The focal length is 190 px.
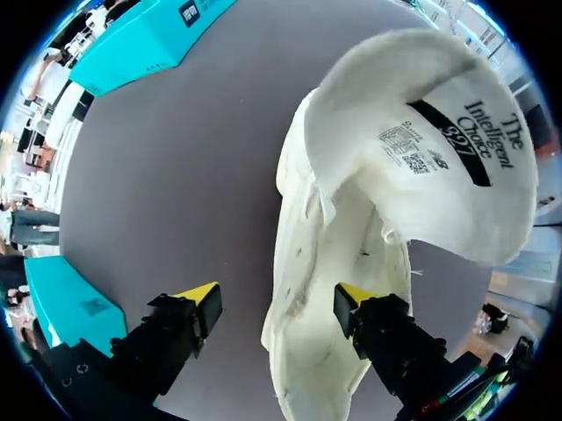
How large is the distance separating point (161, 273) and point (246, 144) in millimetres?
182

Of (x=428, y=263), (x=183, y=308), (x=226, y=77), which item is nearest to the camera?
(x=183, y=308)

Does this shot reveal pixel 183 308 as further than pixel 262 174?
No

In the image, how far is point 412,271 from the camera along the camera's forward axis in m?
0.171

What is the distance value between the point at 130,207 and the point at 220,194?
14.1 centimetres

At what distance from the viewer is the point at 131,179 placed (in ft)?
0.637

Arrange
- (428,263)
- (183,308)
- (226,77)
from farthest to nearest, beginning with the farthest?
(226,77), (428,263), (183,308)

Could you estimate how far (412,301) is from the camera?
169 mm

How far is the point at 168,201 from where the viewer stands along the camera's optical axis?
0.621 feet

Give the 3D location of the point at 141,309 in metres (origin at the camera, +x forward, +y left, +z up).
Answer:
(0.183, 0.194, -0.133)

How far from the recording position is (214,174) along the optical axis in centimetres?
18.8

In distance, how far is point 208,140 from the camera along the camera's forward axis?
7.54 inches

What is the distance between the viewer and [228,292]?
180mm

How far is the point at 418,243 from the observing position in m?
0.173

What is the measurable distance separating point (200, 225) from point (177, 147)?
4.05 inches

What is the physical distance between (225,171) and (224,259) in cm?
9.2

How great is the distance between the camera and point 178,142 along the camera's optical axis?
19.3 cm

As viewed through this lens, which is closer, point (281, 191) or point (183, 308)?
point (183, 308)

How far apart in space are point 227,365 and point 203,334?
0.171m

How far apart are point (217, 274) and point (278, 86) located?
234mm

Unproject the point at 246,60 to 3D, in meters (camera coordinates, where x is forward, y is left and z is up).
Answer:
(0.198, 0.048, 0.224)

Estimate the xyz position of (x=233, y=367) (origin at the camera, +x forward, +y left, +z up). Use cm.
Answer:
(17.3, 5.9, -19.5)
